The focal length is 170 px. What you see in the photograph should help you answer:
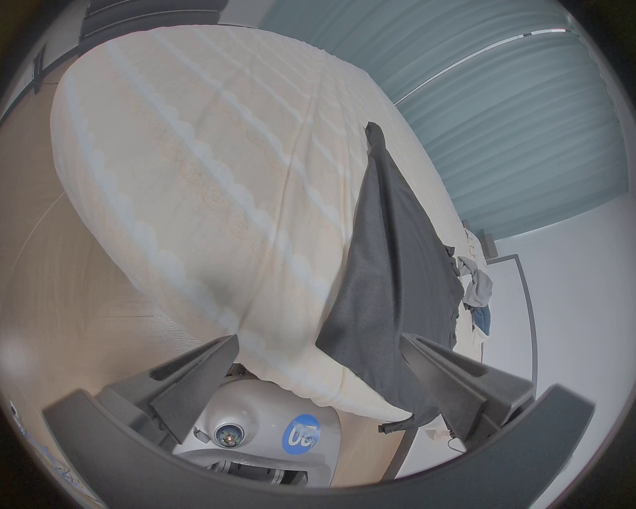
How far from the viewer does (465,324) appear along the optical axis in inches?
22.39

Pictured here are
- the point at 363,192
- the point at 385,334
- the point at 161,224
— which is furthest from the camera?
the point at 363,192

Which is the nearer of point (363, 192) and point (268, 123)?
point (268, 123)

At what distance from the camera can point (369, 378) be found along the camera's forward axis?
16.0cm

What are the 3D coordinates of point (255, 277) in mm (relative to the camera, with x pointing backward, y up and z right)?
(-123, -18, -46)

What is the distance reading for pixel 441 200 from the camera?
706 millimetres

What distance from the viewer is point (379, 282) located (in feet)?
0.647

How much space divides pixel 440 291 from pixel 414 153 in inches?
23.51

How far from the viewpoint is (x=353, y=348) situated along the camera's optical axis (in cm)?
15.0

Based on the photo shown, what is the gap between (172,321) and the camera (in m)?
0.101

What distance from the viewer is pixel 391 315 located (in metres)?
0.204

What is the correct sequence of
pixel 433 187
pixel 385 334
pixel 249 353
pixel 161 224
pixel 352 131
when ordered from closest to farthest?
pixel 161 224 < pixel 249 353 < pixel 385 334 < pixel 352 131 < pixel 433 187

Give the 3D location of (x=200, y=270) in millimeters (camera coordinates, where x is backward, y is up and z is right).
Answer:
(-102, -11, -78)

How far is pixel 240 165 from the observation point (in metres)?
0.133

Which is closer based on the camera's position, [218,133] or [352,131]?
[218,133]

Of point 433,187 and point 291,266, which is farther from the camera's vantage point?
point 433,187

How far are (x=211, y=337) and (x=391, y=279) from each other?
215 mm

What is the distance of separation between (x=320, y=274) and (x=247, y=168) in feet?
0.386

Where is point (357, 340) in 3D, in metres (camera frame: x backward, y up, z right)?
(-0.155, -0.085, 0.040)

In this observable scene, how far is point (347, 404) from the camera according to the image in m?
0.162

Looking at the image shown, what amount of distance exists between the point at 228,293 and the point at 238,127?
6.16 inches

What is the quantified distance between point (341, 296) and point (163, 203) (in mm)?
160
